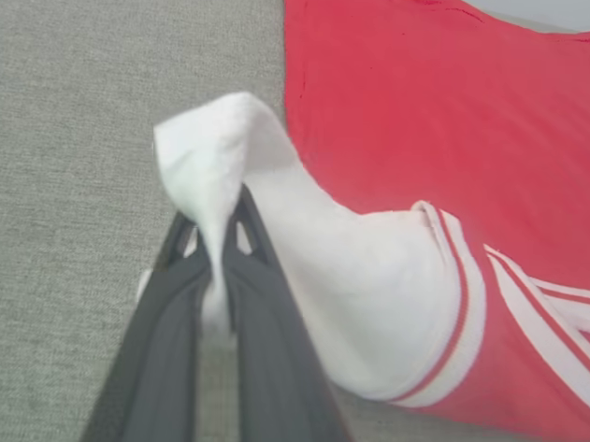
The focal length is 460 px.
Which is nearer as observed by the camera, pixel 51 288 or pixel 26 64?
pixel 51 288

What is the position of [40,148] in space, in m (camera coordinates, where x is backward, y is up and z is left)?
(-0.205, 0.034, 0.123)

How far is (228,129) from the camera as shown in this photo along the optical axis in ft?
0.264

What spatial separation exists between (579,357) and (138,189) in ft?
0.661

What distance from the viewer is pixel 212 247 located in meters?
0.078

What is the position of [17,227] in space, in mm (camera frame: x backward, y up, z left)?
(-183, -4, 118)

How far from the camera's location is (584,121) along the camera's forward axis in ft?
1.131

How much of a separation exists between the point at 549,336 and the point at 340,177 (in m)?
0.114

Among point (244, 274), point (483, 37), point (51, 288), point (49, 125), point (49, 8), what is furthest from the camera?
point (483, 37)

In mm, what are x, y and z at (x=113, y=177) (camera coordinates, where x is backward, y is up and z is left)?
(-207, 20, 86)

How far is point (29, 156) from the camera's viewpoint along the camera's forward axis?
0.661 feet

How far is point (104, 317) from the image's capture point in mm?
176

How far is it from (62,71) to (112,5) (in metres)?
0.083

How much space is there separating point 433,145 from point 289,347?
23.7 cm

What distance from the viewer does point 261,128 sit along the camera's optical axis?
92 millimetres

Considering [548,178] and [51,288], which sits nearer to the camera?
[51,288]

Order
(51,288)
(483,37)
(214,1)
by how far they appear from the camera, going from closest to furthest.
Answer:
1. (51,288)
2. (214,1)
3. (483,37)

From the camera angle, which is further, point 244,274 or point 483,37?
point 483,37

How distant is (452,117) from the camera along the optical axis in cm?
30.3

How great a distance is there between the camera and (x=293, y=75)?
0.286 meters

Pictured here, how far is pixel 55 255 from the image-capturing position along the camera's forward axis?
18.1 cm

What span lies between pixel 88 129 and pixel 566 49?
1.375 feet

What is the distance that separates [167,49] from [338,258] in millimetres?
211
